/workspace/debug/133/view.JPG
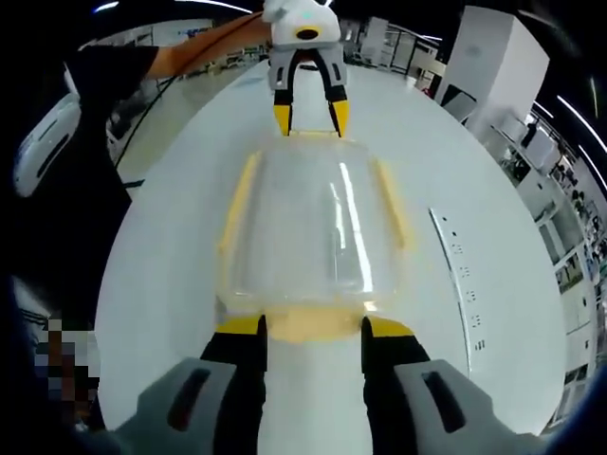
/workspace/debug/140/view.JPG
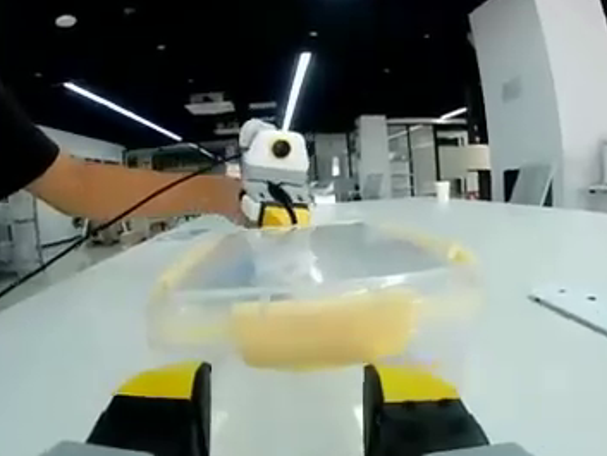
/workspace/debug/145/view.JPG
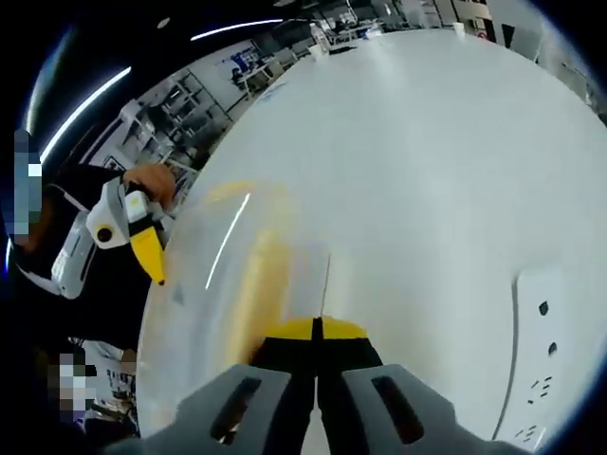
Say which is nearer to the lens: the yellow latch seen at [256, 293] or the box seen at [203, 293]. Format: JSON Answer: {"answer": "yellow latch"}
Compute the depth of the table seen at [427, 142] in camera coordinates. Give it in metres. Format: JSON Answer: {"answer_m": 0.176}
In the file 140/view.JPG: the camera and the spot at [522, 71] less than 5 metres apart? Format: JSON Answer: {"answer": true}
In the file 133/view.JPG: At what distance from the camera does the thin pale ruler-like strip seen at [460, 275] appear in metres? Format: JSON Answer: {"answer_m": 0.256}
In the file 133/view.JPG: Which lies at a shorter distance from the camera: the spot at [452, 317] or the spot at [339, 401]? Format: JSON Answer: {"answer": "spot at [339, 401]"}
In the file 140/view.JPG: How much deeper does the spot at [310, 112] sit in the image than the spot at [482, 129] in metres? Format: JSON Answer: {"answer_m": 2.323}
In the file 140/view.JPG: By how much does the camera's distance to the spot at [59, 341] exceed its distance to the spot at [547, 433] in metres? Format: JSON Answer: {"answer_m": 0.137}
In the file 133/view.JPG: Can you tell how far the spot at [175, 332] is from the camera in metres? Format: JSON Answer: {"answer_m": 0.172}
